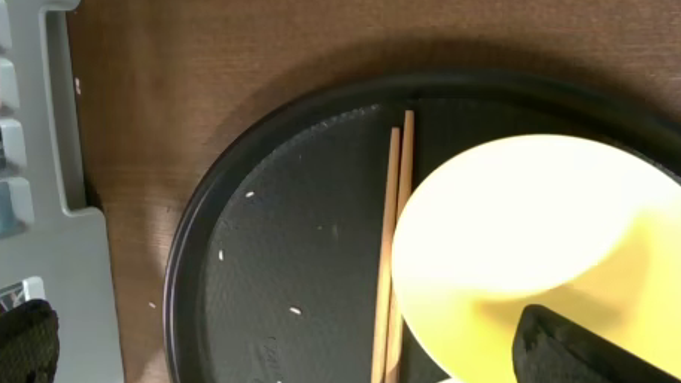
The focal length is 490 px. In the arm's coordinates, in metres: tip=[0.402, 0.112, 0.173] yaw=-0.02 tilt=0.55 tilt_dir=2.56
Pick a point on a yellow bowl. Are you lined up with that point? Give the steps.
Yellow bowl: pixel (550, 204)
Going straight down, the gripper lands at: (424, 195)
Offset right in the picture ≈ 0.049 m
Offset up in the picture ≈ -0.006 m
Picture right, in the arm's axes = (cos(yaw), sin(yaw)) = (cos(-0.02), sin(-0.02)) = (1.000, -0.020)
Picture up, in the arm's axes = (-sin(yaw), cos(yaw)) = (0.020, 1.000)
Move = offset right × picture right + offset up × picture up = 0.049 × (1.000, -0.020) + (-0.006) × (0.020, 1.000) = (0.049, -0.007) m
Target = tip + move = (0.402, 0.112) + (0.049, -0.007) = (0.451, 0.105) m
Length of the move = √(0.049² + (-0.007)²) = 0.049 m
Lined up (within 0.02 m)? 0.049 ≥ 0.02, so no
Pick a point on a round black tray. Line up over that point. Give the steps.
Round black tray: pixel (273, 261)
Going straight down, the gripper lands at: (424, 195)
Offset right in the picture ≈ -0.103 m
Offset up in the picture ≈ -0.066 m
Picture right, in the arm's axes = (cos(yaw), sin(yaw)) = (cos(-0.02), sin(-0.02)) = (1.000, -0.020)
Picture up, in the arm's axes = (-sin(yaw), cos(yaw)) = (0.020, 1.000)
Move = offset right × picture right + offset up × picture up = -0.103 × (1.000, -0.020) + (-0.066) × (0.020, 1.000) = (-0.104, -0.064) m
Target = tip + move = (0.402, 0.112) + (-0.104, -0.064) = (0.298, 0.048) m
Length of the move = √((-0.104)² + (-0.064)²) = 0.122 m
Already lined up (within 0.02 m)? 0.122 ≥ 0.02, so no
